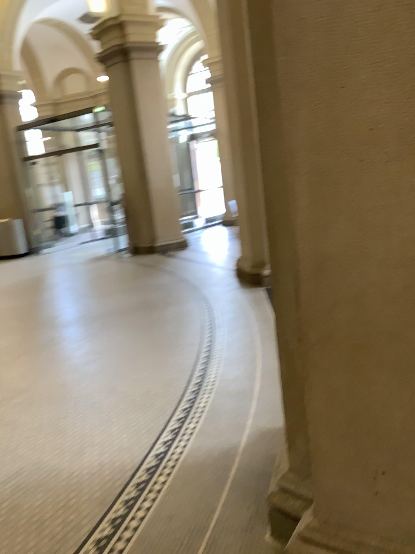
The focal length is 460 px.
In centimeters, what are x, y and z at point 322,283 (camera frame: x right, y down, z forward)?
(33, 2, 134)

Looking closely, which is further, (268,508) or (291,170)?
(268,508)

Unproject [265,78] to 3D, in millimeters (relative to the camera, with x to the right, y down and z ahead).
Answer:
(181, -621, 1458)

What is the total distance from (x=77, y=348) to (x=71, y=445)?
5.84ft

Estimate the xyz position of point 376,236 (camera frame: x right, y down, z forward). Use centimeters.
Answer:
(45, -11, 123)

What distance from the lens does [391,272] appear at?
1235mm

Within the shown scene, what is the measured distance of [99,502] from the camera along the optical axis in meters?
2.19

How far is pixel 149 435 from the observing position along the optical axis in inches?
108

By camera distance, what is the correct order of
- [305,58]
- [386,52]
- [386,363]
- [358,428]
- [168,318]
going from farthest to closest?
[168,318] → [358,428] → [386,363] → [305,58] → [386,52]

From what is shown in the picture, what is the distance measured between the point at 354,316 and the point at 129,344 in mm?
3308

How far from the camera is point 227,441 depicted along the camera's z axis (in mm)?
2572

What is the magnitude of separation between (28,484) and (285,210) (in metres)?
2.00

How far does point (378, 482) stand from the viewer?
140cm

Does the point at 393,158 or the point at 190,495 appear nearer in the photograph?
the point at 393,158

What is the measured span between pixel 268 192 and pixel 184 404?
1895 mm

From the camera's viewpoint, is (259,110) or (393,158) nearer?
(393,158)

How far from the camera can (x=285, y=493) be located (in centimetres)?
179

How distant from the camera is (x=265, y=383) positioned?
10.5ft

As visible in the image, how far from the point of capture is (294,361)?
155 cm

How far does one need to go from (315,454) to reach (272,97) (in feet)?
3.69

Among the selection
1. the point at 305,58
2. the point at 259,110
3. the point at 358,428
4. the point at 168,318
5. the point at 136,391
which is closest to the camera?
the point at 305,58

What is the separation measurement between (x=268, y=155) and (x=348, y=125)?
37 centimetres

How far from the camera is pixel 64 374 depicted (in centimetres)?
383
